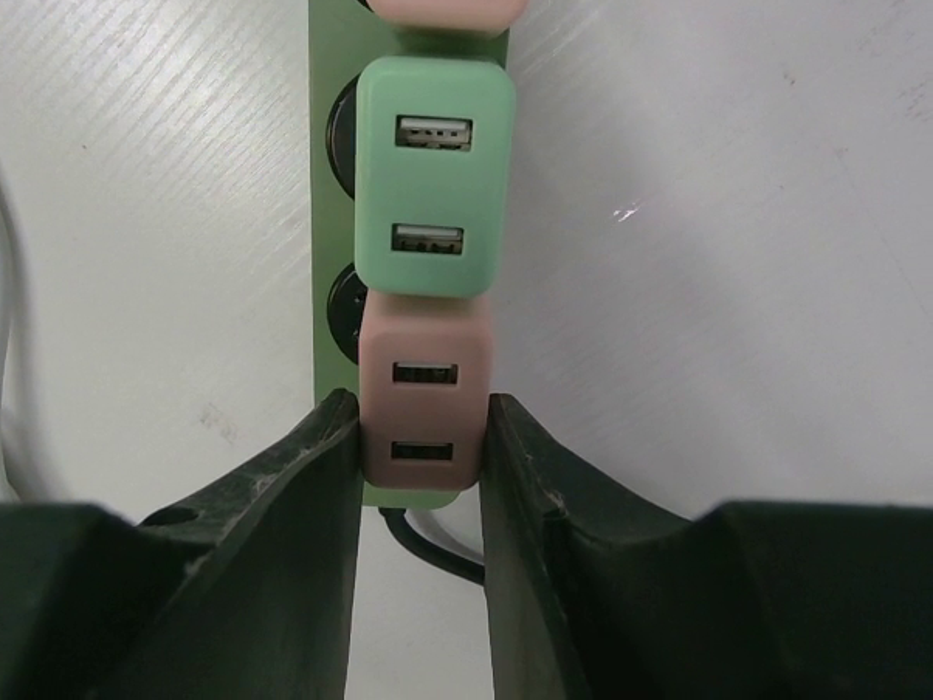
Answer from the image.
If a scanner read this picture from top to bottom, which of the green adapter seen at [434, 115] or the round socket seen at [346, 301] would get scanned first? The green adapter
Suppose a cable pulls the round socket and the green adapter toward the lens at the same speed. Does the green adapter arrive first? Yes
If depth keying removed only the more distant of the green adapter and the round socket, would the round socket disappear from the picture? Yes
